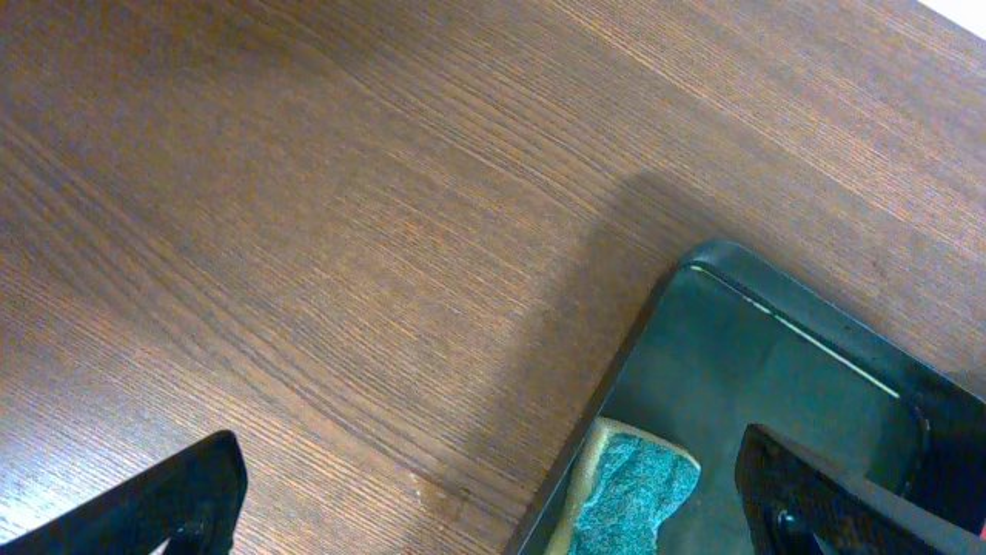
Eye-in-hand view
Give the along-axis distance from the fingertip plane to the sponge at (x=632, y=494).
about 92 millimetres
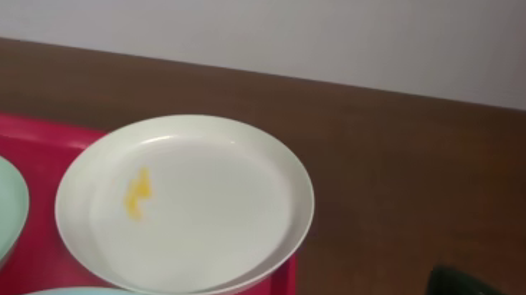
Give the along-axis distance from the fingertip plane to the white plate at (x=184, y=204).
about 224 millimetres
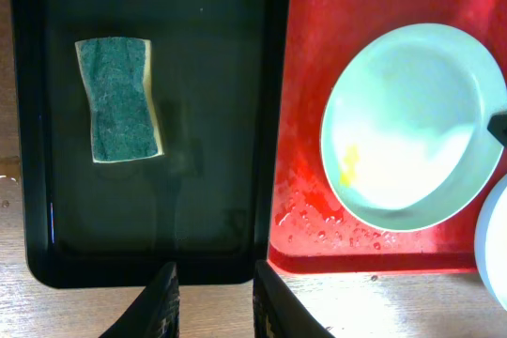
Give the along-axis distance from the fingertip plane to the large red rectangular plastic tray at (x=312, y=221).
about 174 millimetres
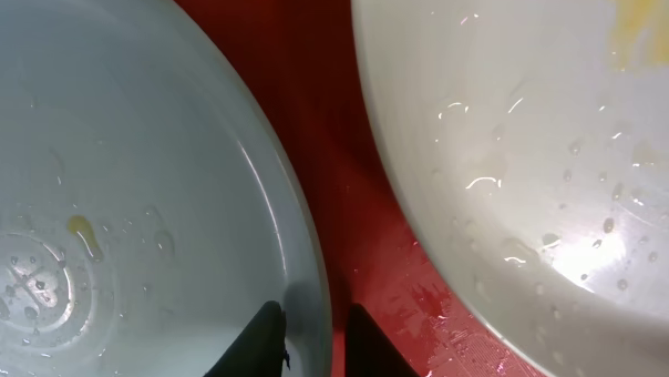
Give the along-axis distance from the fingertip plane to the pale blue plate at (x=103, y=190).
about 20 millimetres
